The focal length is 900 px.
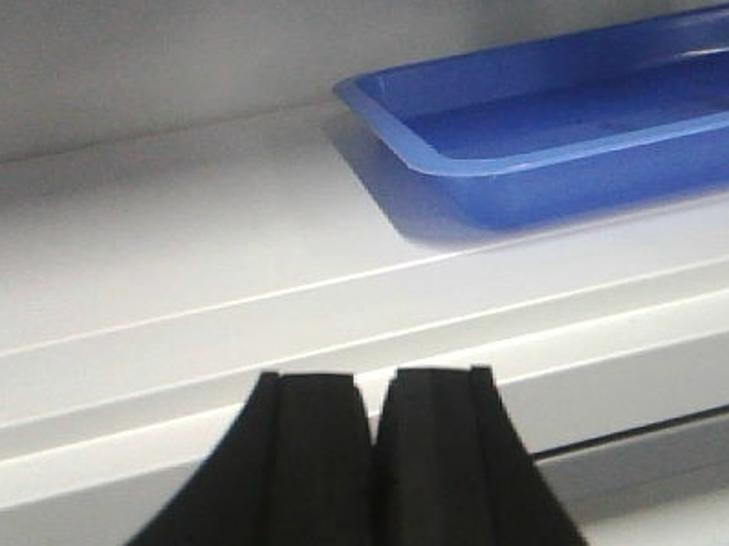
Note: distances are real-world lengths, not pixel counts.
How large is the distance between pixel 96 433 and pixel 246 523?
0.20 m

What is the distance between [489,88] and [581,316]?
11.66 inches

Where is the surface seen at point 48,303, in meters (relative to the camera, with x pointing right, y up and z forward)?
(-0.123, -0.012, 0.358)

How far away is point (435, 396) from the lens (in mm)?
104

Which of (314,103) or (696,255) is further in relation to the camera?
(314,103)

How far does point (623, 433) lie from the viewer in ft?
0.91

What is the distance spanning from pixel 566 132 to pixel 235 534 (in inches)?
15.86

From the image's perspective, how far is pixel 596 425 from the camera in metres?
0.27

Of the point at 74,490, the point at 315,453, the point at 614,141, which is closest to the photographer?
the point at 315,453

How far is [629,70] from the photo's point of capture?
0.56 meters

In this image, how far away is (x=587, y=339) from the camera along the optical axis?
10.78 inches

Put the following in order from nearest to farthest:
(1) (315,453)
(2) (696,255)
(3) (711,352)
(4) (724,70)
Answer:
(1) (315,453) → (3) (711,352) → (2) (696,255) → (4) (724,70)

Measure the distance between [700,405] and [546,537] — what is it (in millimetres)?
209

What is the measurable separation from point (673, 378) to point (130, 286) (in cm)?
20.4

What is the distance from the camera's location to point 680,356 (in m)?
0.27

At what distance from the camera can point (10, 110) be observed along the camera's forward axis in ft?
2.06

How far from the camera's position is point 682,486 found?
0.29 meters

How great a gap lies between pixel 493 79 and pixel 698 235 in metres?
0.27

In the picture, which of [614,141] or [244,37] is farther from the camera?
[244,37]

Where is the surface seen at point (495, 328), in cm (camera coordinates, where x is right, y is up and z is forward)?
(4.0, -1.7, 28.0)

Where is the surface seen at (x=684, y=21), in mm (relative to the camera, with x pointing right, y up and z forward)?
(204, 161, 568)

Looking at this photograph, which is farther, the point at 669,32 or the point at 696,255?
the point at 669,32

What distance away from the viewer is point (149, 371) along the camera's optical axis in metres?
0.28
